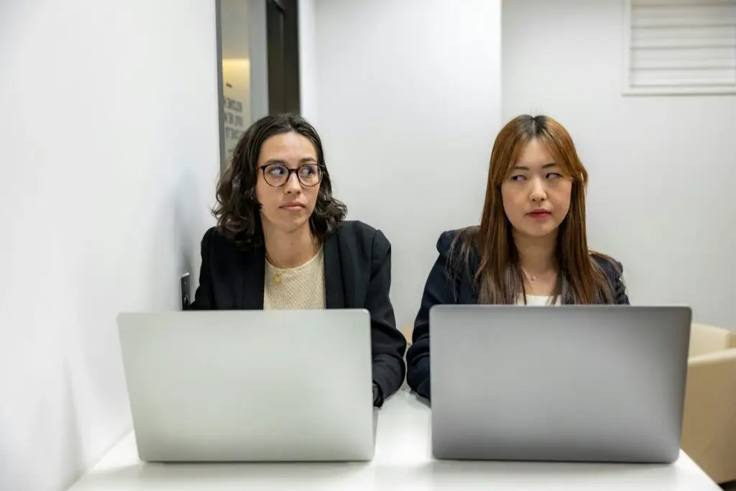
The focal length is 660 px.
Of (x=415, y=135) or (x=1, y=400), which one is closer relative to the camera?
(x=1, y=400)

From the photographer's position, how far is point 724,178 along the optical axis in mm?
3369

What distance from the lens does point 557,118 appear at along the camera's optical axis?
340 centimetres

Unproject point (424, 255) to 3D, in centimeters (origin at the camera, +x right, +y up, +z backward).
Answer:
(27, -5, -313)

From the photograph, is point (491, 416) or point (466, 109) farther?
point (466, 109)

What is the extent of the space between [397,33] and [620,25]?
1.16m

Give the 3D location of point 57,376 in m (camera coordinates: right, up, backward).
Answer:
(-0.48, -0.20, -1.03)

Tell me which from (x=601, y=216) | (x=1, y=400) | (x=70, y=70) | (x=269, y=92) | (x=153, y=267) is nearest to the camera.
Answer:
(x=1, y=400)

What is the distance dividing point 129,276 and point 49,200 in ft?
1.09

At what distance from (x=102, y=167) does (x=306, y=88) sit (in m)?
1.81

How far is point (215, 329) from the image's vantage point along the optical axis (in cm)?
98

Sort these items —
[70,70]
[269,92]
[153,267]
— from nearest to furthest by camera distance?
[70,70] < [153,267] < [269,92]

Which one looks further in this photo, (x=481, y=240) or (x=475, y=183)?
(x=475, y=183)

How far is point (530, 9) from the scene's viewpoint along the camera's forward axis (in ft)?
10.9

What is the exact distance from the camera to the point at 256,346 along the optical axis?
976 millimetres

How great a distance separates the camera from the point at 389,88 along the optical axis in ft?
10.1

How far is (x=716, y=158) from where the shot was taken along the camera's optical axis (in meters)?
3.36

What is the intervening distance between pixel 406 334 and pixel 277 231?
1.51 metres

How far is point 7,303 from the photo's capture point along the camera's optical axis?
2.91ft

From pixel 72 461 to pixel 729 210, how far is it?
3.34 meters

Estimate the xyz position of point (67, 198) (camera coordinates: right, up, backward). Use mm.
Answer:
(-478, 75, -1046)

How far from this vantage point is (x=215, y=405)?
3.29ft

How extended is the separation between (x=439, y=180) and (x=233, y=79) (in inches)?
49.9
